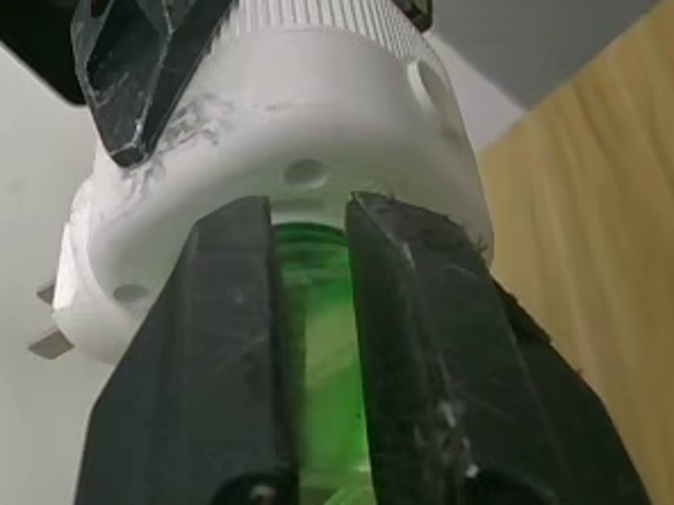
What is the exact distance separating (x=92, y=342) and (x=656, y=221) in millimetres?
348

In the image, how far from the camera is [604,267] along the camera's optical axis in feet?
1.45

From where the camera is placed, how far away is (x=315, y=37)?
0.11 metres

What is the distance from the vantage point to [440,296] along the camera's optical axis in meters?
0.07

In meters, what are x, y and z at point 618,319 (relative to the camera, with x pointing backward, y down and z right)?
(-0.415, 0.028, 0.122)

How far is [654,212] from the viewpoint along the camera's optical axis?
0.43 metres

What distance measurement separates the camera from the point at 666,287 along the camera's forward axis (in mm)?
401

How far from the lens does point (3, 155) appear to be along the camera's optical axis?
0.37 m

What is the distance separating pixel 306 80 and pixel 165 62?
19 mm

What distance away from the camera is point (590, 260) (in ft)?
1.48

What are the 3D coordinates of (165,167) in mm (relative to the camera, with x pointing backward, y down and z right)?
(-108, -11, -21)

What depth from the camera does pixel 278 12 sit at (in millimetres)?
116

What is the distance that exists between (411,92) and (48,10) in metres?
0.11

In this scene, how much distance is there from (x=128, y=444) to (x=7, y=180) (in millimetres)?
329

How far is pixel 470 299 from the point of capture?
0.249ft

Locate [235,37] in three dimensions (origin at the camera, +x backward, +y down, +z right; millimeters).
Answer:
(-115, -28, -13)
